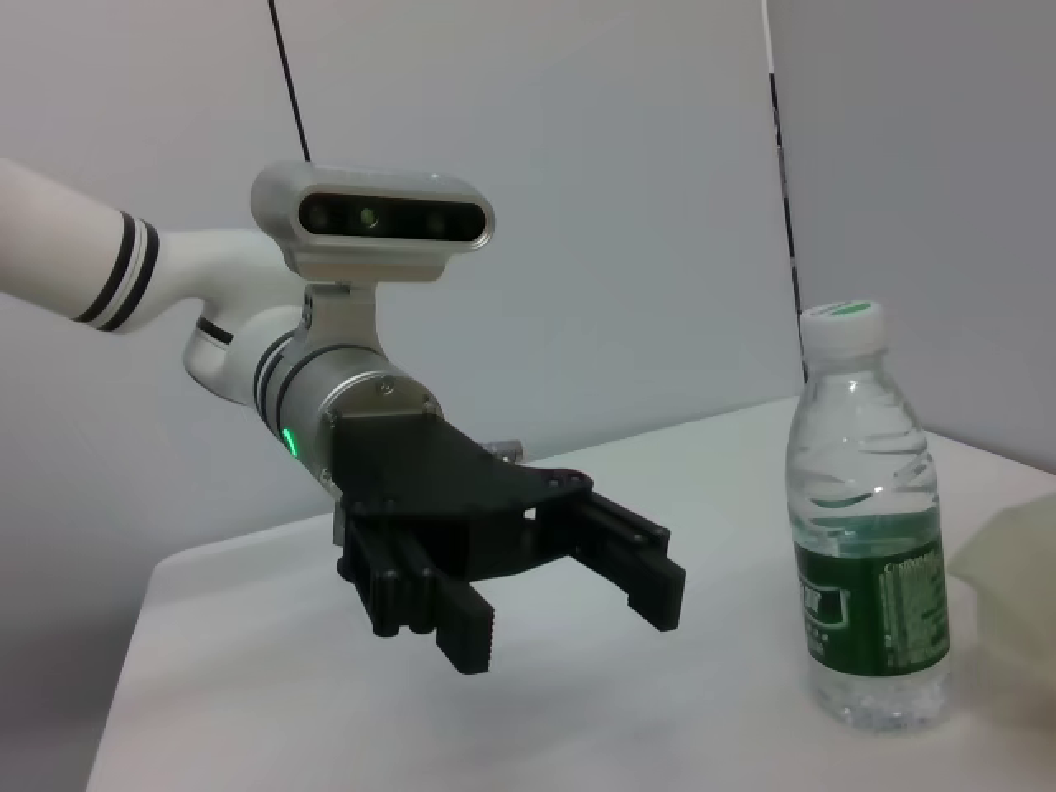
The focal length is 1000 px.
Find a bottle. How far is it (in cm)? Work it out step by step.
Position in the image: (867, 561)
Opposite edges: (845, 302), (884, 729)
Apparent size = √((884 − 845)² + (729 − 302)²) = 429 px
True size ≈ 17.9 cm
Distance from the camera = focal length × true size ÷ apparent size = 1000 × 17.9 ÷ 429 = 41.7 cm
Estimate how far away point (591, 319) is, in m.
0.887
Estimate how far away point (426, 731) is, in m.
0.484
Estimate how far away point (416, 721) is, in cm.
49.4
